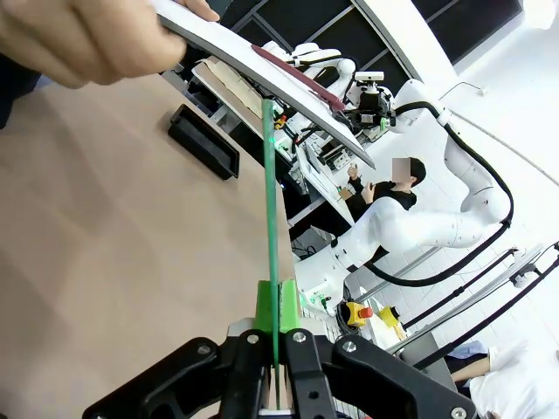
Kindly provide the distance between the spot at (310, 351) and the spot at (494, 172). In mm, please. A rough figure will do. about 932 millimetres
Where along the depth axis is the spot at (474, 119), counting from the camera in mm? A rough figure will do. about 3464 millimetres
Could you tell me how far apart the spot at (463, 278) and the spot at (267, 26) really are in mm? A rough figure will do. about 3935 millimetres
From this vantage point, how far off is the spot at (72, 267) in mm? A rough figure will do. about 263 millimetres
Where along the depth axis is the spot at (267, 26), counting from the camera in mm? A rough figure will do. about 3860 millimetres
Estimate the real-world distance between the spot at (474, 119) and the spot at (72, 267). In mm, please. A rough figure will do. about 4420 millimetres
